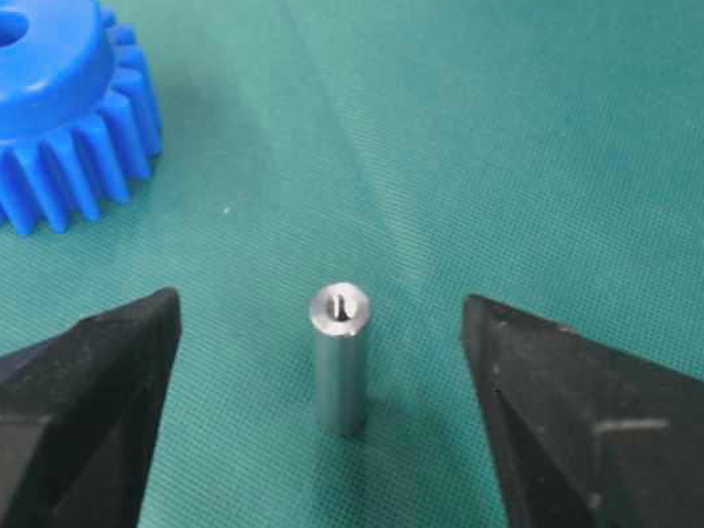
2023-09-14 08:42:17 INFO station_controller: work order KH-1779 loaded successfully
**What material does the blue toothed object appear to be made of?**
Plastic

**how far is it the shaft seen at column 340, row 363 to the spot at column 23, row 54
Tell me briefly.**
I'd say 11.1 cm.

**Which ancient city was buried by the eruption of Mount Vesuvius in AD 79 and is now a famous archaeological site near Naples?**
The city was Pompeii.

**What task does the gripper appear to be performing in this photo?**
Preparing to grasp an upright metal cylinder

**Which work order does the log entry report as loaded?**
KH-1779

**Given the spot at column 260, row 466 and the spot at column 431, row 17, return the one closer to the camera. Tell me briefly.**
It's the spot at column 260, row 466.

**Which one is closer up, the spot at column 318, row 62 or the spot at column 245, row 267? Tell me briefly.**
Should be the spot at column 245, row 267.

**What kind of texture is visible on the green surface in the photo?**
A fine, woven-looking texture

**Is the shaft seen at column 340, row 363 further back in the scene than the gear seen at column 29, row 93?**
no

